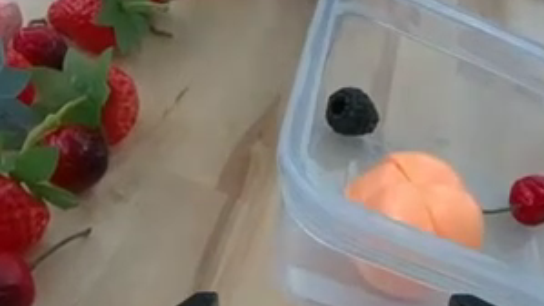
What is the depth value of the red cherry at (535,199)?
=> 28.4cm.
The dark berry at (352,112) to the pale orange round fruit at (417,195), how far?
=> 8.6cm.
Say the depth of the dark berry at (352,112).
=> 28.4cm.
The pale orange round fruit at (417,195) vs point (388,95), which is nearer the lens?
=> The pale orange round fruit at (417,195).
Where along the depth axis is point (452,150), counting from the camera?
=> 33.1cm.
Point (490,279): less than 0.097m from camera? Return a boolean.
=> False
